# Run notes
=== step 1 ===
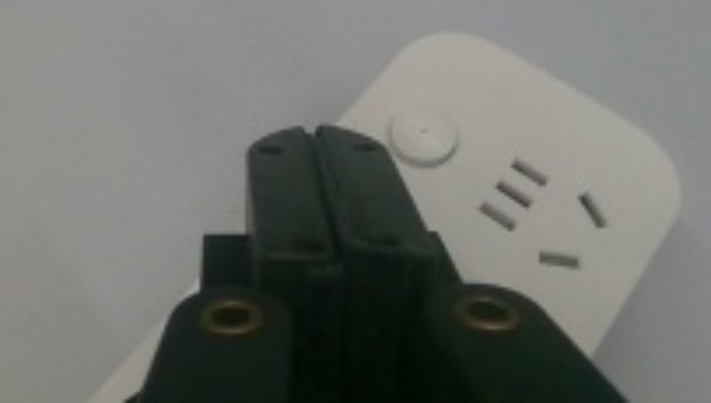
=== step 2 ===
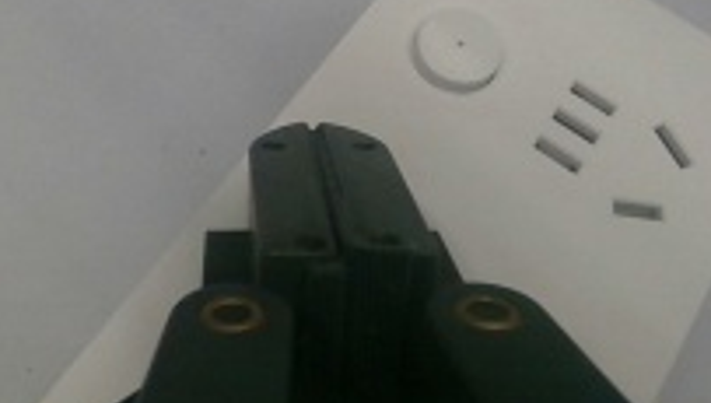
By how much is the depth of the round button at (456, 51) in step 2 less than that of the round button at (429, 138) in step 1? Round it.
0.04 m

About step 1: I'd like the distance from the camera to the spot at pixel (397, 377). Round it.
0.08 m

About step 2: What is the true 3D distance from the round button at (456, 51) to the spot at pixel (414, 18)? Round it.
0.01 m

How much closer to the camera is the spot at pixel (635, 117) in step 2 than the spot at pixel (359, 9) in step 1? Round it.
0.09 m

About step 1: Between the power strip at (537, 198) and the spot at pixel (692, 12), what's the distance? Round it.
0.11 m

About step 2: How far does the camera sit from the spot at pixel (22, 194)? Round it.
0.14 m

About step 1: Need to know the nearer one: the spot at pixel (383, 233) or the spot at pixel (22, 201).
the spot at pixel (383, 233)

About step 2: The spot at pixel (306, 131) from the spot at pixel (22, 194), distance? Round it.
0.07 m

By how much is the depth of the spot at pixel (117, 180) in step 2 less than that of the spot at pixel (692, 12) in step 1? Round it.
0.09 m

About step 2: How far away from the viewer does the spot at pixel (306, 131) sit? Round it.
0.10 m

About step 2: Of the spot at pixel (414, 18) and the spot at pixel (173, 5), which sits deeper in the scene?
the spot at pixel (173, 5)

